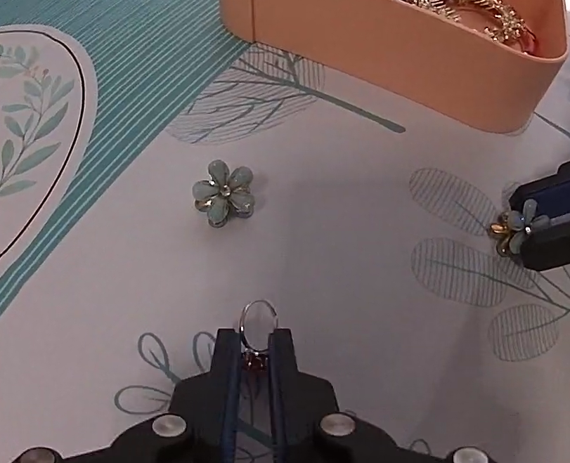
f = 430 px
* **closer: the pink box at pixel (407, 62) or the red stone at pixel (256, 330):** The red stone
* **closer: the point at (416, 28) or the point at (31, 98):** The point at (416, 28)
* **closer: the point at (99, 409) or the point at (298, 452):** The point at (298, 452)
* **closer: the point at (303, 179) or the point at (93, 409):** The point at (93, 409)
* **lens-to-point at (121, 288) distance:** 5.5 in
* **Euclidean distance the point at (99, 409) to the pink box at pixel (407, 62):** 7.0 in
